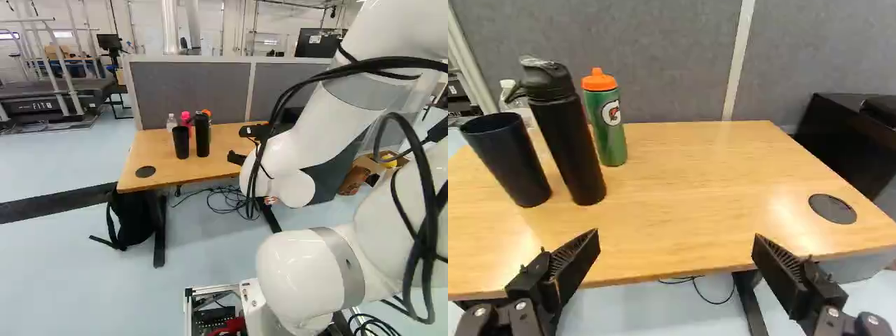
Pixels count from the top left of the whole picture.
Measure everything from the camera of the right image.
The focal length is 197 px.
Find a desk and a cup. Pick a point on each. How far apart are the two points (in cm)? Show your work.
Desk: at (691, 185), depth ≈ 47.5 cm
Cup: at (511, 161), depth ≈ 33.7 cm
Difference in the image plane ≈ 32.5 cm
Depth difference = 47.5 - 33.7 = 13.8 cm
Distance = √(difference in the image plane² + depth difference²) = √(32.5² + 13.8²) = 35.3 cm
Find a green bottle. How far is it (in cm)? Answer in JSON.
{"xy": [608, 131], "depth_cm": 46.2}
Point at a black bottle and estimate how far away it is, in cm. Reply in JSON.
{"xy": [573, 148], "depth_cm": 33.2}
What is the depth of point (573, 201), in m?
0.42
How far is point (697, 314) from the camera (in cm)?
86.9
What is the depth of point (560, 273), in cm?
12.3
